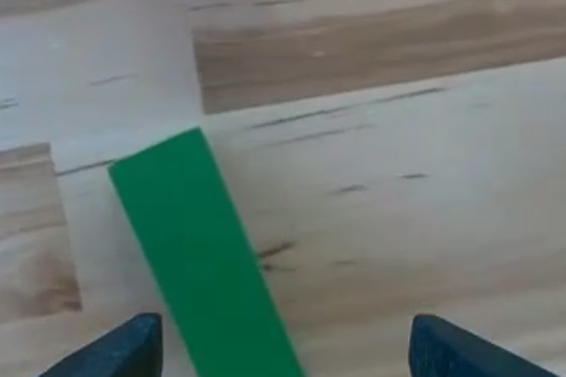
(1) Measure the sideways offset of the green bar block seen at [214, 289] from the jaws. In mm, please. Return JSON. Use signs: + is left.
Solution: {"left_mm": 18}
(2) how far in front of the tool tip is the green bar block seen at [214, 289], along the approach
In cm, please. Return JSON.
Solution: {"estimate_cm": 2.5}
